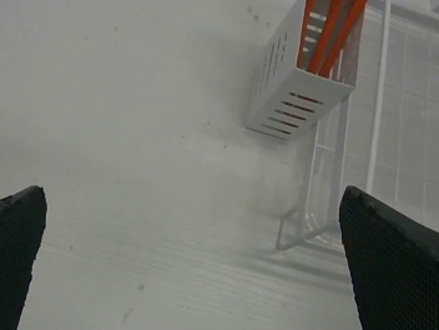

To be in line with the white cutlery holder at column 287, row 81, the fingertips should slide 64 millimeters right.
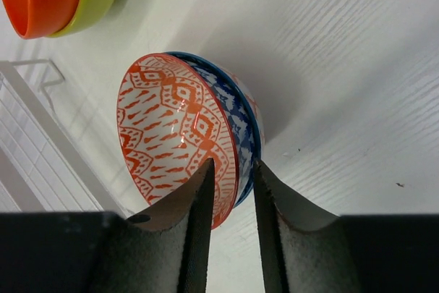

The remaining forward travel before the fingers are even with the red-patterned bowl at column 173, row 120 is 67 millimeters.
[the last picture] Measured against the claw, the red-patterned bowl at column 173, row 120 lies left.
